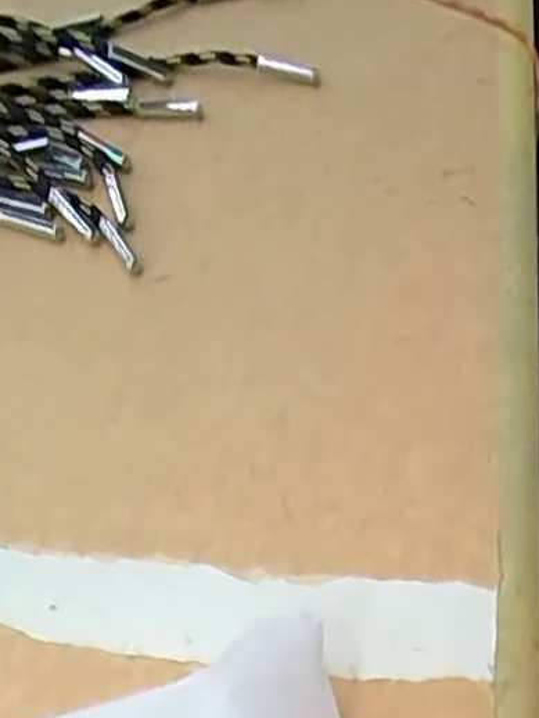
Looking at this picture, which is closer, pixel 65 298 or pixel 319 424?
pixel 319 424

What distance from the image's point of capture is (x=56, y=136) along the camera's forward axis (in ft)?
1.182

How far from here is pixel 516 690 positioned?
0.221 meters

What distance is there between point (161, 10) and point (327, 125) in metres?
0.099

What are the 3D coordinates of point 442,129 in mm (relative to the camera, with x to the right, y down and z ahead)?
(64, -83, 352)

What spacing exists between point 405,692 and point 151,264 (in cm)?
17.2

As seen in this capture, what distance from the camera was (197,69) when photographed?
1.265ft

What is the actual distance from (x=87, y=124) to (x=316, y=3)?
117 mm

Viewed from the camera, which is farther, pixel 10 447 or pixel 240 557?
pixel 10 447

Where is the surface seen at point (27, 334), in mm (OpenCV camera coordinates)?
(-79, -7, 306)

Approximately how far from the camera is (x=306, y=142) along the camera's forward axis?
0.360 metres

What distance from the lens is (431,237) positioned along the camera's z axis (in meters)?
0.318

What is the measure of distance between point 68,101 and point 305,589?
225 millimetres

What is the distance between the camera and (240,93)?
1.243 ft

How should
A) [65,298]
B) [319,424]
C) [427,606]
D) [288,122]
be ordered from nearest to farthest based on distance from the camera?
[427,606]
[319,424]
[65,298]
[288,122]

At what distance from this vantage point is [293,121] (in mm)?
369

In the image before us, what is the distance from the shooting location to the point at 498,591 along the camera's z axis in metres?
0.238

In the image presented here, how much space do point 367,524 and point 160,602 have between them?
62 mm

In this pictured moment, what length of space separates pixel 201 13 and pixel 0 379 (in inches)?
7.80

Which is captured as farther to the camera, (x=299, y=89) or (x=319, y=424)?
(x=299, y=89)

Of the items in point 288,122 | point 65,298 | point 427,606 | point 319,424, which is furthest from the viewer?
point 288,122

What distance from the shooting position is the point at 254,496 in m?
0.261

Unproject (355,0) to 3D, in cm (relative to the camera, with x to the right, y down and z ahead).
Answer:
(3.7, -14.8, 41.2)
